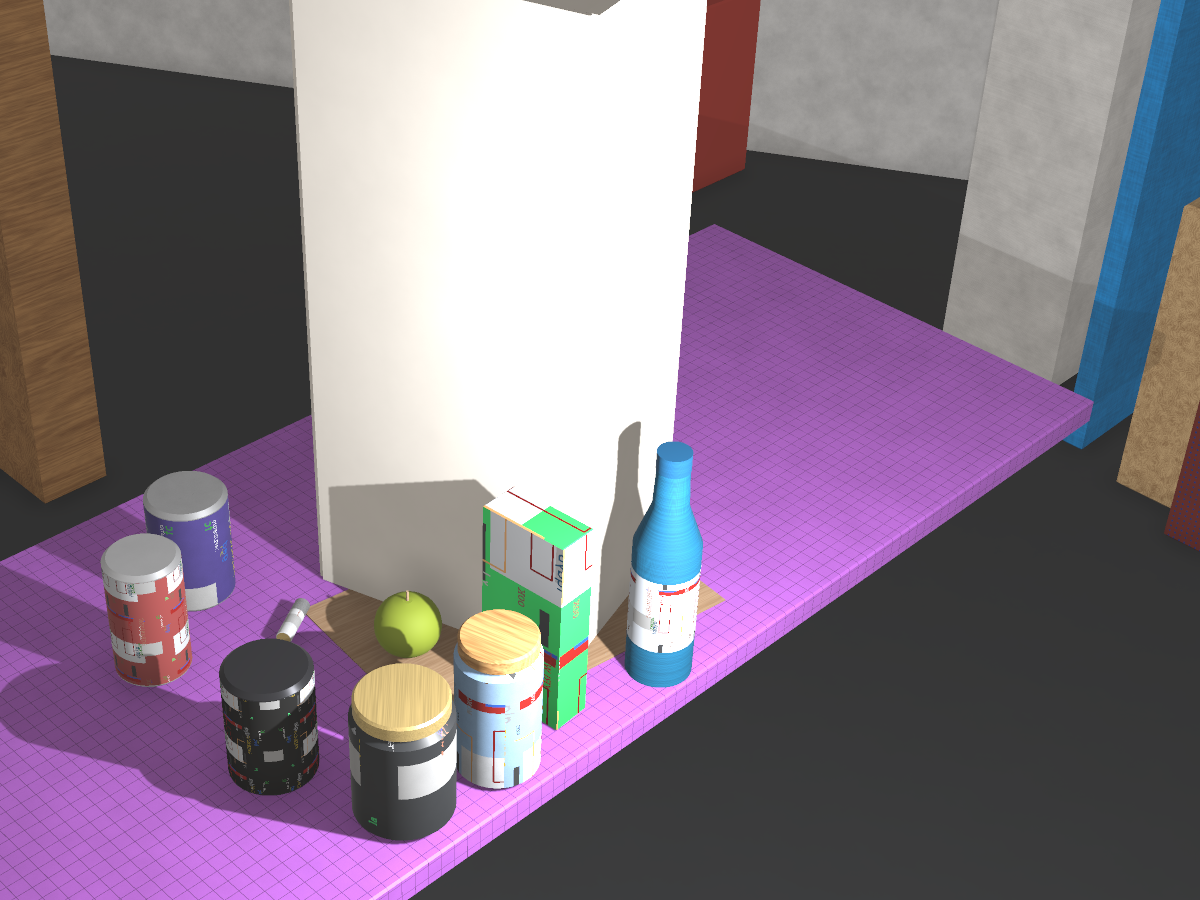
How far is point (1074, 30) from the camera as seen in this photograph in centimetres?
299.8

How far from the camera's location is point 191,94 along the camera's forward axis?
4214 millimetres

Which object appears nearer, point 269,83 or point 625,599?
point 625,599

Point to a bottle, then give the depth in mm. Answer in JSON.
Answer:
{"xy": [665, 577], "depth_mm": 1558}

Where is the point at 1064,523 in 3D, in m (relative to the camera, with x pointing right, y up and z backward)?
(0.750, -0.119, -2.999)

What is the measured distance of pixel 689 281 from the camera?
87.66 inches

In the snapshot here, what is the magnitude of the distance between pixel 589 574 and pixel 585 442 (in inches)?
4.24

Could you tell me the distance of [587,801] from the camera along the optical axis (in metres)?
2.44

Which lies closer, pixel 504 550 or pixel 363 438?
pixel 504 550

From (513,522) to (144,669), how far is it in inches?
14.01

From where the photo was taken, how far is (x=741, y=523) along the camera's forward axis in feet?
6.01

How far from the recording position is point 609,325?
4.884 feet

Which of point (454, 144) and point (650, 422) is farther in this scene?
point (650, 422)

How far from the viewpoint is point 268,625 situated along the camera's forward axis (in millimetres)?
1675

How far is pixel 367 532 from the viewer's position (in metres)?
1.67

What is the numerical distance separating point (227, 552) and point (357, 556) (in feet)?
0.38

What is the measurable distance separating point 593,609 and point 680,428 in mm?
364

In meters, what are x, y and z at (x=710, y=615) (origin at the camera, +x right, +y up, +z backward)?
(0.102, -0.153, -1.713)
